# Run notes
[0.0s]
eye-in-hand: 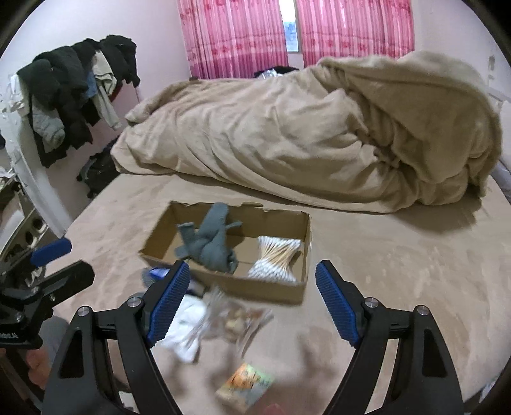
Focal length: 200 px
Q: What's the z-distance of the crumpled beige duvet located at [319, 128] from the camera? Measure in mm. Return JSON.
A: {"estimate_mm": 323}
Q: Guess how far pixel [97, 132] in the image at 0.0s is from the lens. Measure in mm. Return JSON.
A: {"estimate_mm": 1224}
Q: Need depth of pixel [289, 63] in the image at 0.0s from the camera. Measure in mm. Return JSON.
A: {"estimate_mm": 1992}
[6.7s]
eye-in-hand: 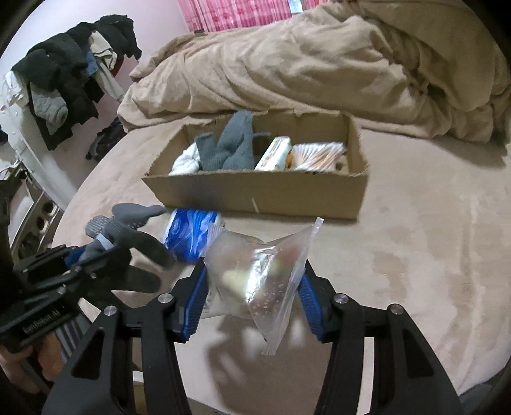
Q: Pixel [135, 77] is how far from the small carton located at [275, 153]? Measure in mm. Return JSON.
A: {"estimate_mm": 662}
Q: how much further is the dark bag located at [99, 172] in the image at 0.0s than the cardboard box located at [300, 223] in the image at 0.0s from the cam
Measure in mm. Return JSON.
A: {"estimate_mm": 772}
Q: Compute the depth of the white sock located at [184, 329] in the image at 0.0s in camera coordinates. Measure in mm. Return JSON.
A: {"estimate_mm": 210}
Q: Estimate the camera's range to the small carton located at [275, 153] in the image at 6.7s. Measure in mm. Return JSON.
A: {"estimate_mm": 208}
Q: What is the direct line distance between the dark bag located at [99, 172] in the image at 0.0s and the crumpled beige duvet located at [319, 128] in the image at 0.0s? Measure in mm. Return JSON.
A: {"estimate_mm": 1445}
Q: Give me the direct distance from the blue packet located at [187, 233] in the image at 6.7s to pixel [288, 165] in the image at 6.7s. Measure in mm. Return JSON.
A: {"estimate_mm": 138}
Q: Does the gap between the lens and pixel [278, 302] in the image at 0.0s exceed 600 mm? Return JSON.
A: {"estimate": false}
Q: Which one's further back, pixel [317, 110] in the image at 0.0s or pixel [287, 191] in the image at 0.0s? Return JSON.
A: {"estimate": "pixel [287, 191] in the image at 0.0s"}
